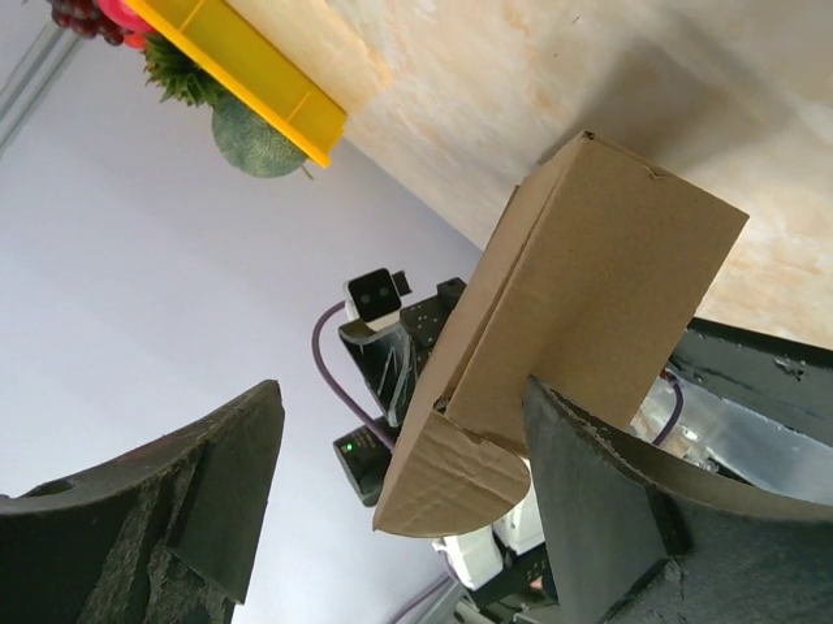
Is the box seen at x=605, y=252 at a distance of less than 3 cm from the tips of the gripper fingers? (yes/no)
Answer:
No
